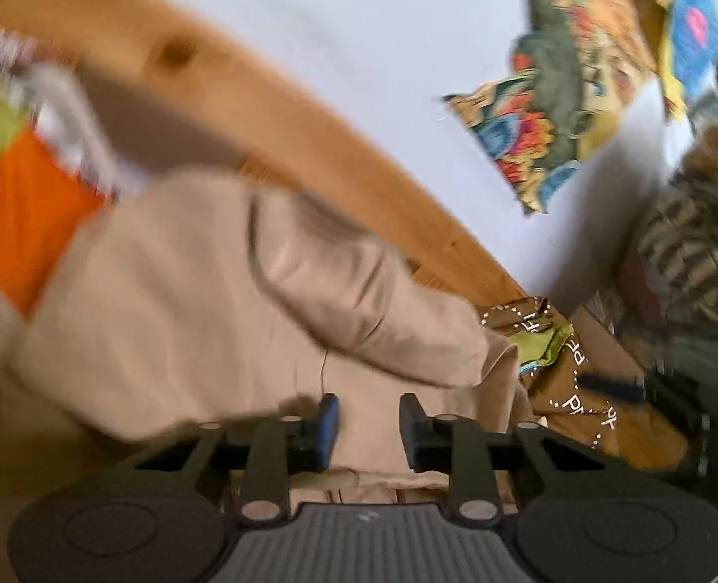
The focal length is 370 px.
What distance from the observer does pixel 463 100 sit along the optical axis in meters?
0.332

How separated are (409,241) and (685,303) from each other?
0.428 m

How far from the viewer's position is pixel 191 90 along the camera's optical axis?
18.8cm

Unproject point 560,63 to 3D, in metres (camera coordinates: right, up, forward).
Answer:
(0.231, 0.273, 0.329)

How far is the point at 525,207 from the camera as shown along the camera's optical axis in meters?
0.454

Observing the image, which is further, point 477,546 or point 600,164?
point 600,164

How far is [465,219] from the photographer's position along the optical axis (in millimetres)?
427

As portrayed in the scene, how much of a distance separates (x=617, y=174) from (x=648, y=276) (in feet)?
0.562

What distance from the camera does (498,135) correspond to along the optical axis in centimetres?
37.2

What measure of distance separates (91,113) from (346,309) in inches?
7.96

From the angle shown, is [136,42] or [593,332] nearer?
[136,42]

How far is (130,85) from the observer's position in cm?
16.9

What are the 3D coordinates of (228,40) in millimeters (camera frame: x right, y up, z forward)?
(-80, 154, 180)

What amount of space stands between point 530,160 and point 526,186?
0.120 ft

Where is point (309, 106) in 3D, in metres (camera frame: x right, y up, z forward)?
(-0.033, 0.123, 0.225)

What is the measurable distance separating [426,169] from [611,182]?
36.1 centimetres

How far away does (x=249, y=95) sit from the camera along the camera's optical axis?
20.5 centimetres

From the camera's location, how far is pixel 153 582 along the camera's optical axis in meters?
0.037

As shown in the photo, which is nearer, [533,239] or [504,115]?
[504,115]

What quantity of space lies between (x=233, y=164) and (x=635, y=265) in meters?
0.598

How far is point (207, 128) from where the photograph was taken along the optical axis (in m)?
0.210

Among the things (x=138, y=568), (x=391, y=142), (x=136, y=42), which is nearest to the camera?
(x=138, y=568)

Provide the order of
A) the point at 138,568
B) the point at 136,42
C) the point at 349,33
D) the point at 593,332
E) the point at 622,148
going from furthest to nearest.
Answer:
the point at 593,332 > the point at 622,148 > the point at 349,33 > the point at 136,42 > the point at 138,568
